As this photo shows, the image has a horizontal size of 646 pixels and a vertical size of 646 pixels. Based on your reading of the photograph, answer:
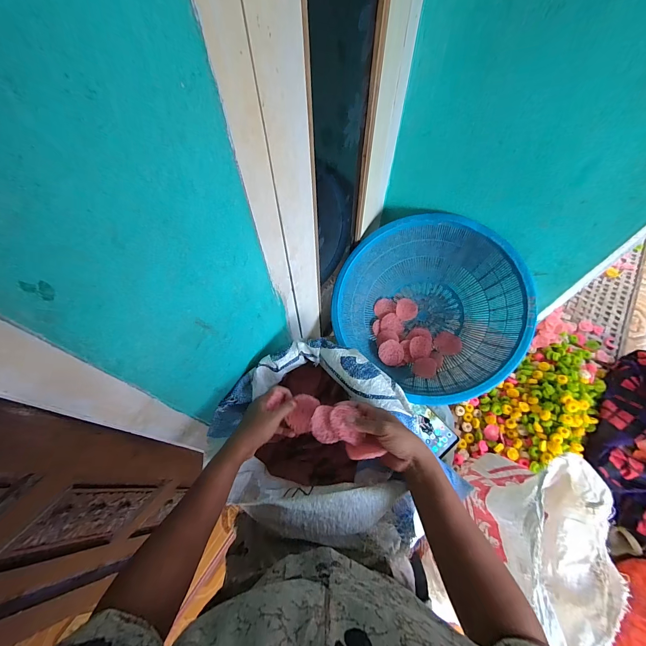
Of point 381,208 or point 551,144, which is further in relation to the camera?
point 381,208

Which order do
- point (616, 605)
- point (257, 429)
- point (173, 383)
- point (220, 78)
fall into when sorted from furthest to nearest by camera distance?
1. point (616, 605)
2. point (257, 429)
3. point (173, 383)
4. point (220, 78)

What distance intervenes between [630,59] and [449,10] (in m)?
0.261

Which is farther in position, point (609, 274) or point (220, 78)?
point (609, 274)

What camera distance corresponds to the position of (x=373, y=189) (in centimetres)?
70.2

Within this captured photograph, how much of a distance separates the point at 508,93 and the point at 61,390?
74.2cm

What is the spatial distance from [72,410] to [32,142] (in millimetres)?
236

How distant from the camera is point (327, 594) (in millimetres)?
313

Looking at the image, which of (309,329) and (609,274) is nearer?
(309,329)

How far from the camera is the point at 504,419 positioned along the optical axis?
1.371m

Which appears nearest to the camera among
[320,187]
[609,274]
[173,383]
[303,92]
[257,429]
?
[303,92]

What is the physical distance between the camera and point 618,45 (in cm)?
40.9

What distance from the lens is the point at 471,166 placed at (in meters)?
0.643

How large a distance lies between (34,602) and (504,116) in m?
1.253

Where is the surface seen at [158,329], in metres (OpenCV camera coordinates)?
(-0.180, 0.007, 0.337)

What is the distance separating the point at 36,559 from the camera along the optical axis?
1.748ft

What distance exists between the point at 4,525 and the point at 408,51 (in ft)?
3.144

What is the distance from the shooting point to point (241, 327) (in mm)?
497

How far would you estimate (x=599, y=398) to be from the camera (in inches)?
54.90

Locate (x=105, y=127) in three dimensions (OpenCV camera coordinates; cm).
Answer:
(-14.4, -13.0, 20.5)

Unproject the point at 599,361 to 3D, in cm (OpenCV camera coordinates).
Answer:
(136.9, 19.1, 152.7)

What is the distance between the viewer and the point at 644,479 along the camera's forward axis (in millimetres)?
1155

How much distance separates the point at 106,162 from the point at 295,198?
0.257 metres
